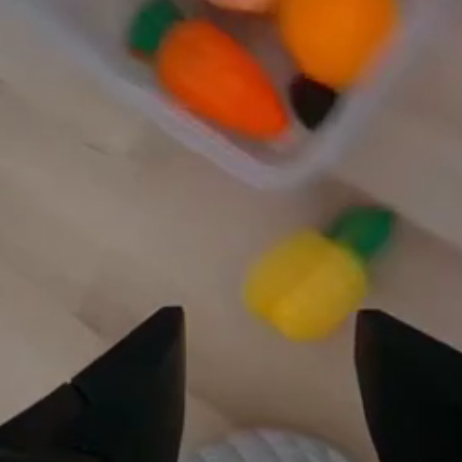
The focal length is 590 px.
1. Before I pick it up, is the orange carrot wider than 1.9 in?
no
2. Estimate how far from the lens the orange carrot is. Give it in inches. Just the number.
10.6
3. What distance separates the orange ball from the camera? Give it in inches. Just the number.
9.6
4. what length is the orange carrot
Give it in inches. Just the number.
2.8
